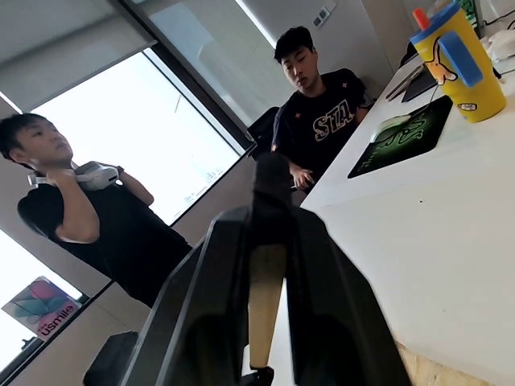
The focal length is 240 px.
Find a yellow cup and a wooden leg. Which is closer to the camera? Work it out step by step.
Yellow cup: pixel (449, 47), depth ≈ 39.2 cm
Wooden leg: pixel (267, 264), depth ≈ 8.4 cm
Compare the depths: 8.4 < 39.2
Answer: wooden leg
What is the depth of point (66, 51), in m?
1.70
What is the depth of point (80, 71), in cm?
172.2
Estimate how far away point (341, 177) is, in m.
0.76
